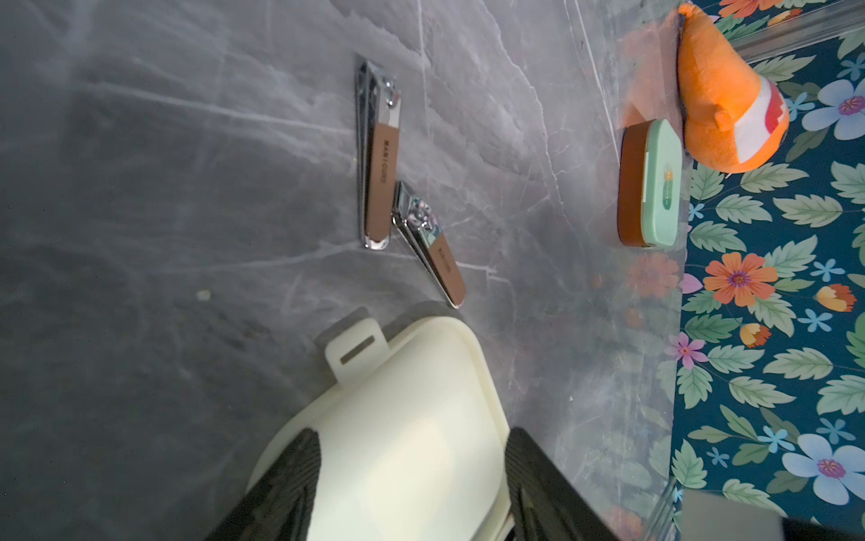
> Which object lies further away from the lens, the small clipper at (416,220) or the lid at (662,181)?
lid
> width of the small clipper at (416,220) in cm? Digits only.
1.4
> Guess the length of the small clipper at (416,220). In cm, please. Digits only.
5.4
